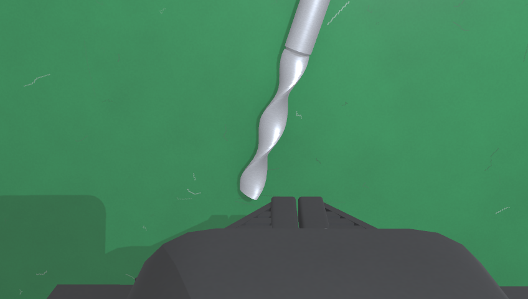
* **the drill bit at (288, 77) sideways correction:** Left 0.1 cm
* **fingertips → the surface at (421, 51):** 9.7 cm
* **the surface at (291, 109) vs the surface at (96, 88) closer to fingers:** The surface at (291, 109)
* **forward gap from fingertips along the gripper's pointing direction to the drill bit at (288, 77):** 6.2 cm
